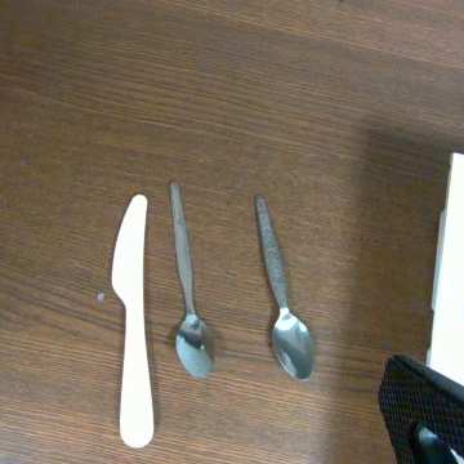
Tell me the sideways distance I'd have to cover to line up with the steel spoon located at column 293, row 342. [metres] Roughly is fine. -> Right by 0.08 metres
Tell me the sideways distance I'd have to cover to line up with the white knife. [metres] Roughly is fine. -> Left by 0.04 metres
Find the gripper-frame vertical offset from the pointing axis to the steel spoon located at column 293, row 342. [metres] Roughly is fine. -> Down by 0.13 metres
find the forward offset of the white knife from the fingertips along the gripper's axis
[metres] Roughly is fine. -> Approximately 0.19 metres
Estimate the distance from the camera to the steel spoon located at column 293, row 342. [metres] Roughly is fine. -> Approximately 0.30 metres
